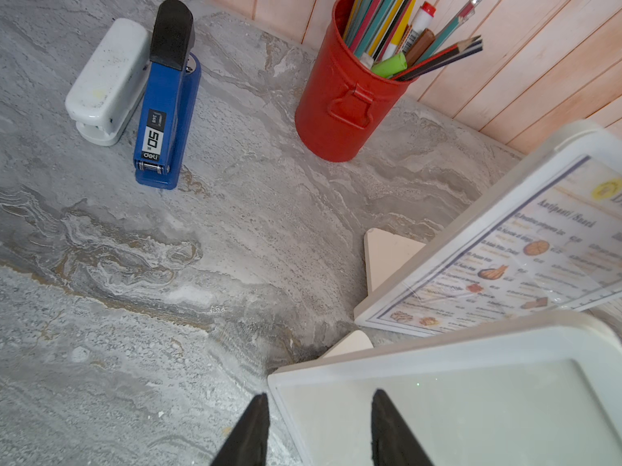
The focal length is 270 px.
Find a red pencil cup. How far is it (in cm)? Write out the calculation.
Pixel: (346, 100)
Opposite edges: (312, 70), (396, 100)
Span in pixels = √((396 − 312)² + (100 − 70)²) = 89 px
True span ≈ 8.6 cm
Distance from the camera = focal length × true span ÷ span in pixels = 270 × 8.6 ÷ 89 = 26.1 cm
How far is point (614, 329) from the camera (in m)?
0.461
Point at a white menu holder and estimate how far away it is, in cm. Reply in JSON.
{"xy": [525, 400], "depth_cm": 9.4}
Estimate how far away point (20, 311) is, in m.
0.190
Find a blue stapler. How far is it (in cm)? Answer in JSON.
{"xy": [174, 78], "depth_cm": 22.8}
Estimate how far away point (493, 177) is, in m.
0.445
